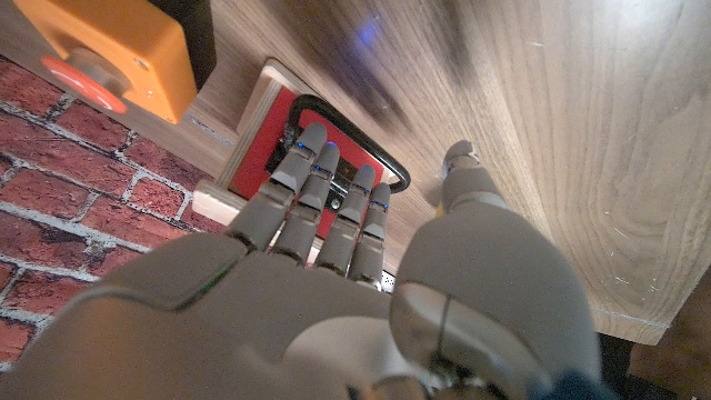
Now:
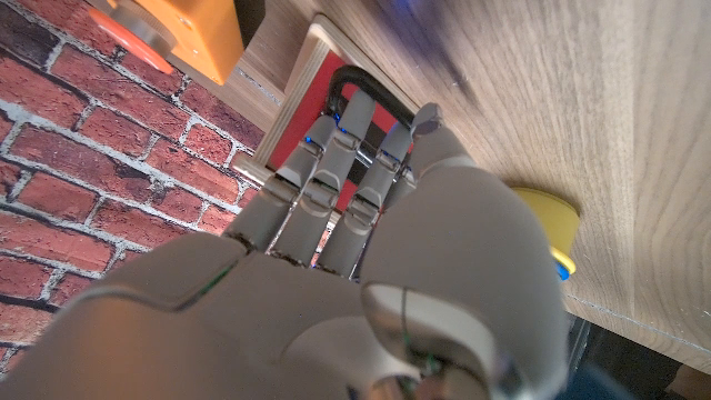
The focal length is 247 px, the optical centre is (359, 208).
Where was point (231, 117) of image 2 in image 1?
[182, 168]
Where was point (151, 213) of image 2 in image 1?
[86, 280]
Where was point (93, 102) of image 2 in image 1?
[18, 164]
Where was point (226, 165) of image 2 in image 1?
[177, 217]
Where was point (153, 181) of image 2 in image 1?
[90, 243]
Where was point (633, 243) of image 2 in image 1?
[547, 223]
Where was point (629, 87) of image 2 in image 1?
[500, 94]
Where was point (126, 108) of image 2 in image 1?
[59, 167]
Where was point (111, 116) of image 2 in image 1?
[40, 177]
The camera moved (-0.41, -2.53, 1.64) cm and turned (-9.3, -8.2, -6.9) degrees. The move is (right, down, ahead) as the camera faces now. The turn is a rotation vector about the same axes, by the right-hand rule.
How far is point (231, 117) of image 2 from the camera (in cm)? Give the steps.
Same point in image 1: (182, 168)
Lens distortion: small
Corrected for the turn = (182, 168) rotated by (9.3, 8.2, 6.9) degrees = (232, 112)
Parallax in y = 112 - 117 = -5 px, too small to triangulate
Depth ≈ 56.3 cm
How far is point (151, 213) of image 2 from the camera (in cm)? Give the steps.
Same point in image 1: (86, 280)
Lens distortion: small
Corrected for the turn = (86, 280) rotated by (9.3, 8.2, 6.9) degrees = (155, 206)
Parallax in y = 206 - 213 = -7 px, too small to triangulate
Depth ≈ 51.8 cm
